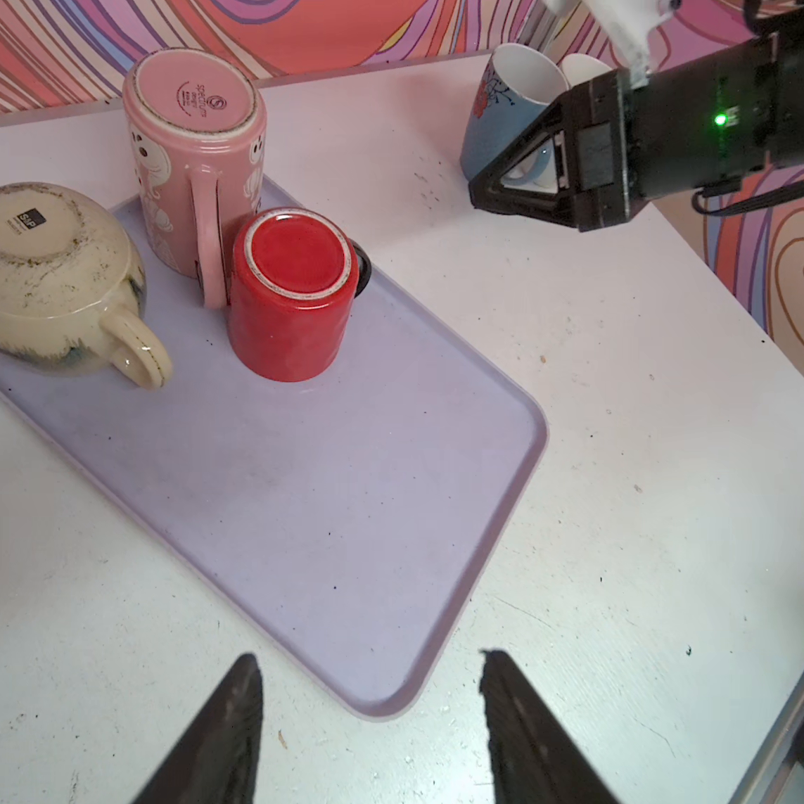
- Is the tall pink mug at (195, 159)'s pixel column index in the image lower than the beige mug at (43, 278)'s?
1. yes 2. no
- 2
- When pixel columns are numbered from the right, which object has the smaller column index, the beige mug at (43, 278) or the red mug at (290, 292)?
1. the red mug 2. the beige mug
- 1
